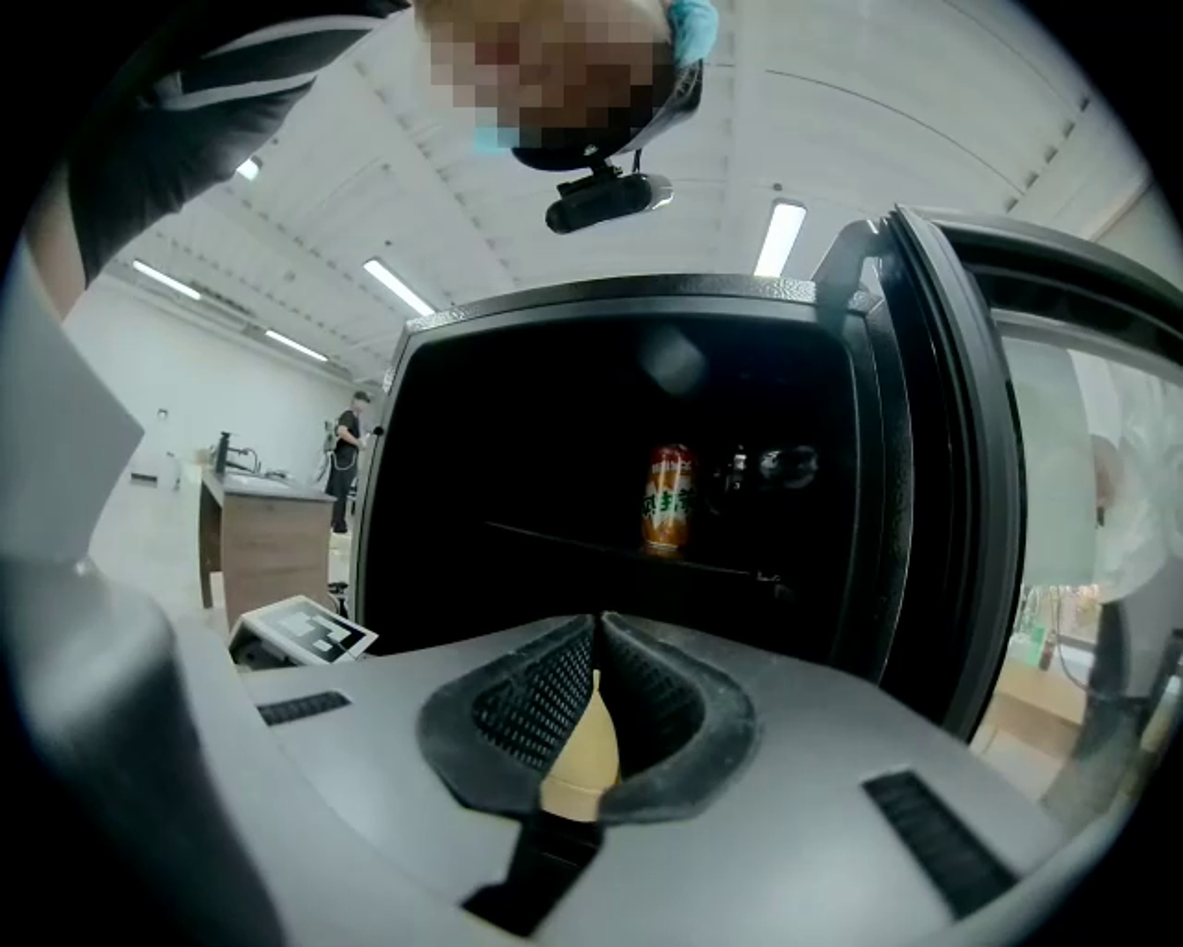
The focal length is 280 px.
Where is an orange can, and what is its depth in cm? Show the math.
Pixel: (670, 496)
Opposite edges: (662, 555), (672, 447)
Size in the image = sqrt((672 - 662)**2 + (555 - 447)**2) = 108 px
True size ~ 11.8 cm
Distance from the camera = focal length * true size / size in the image = 280 * 11.8 / 108 = 30.6 cm
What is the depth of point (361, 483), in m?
0.204
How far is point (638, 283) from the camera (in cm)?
15.4
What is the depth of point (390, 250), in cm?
226.2
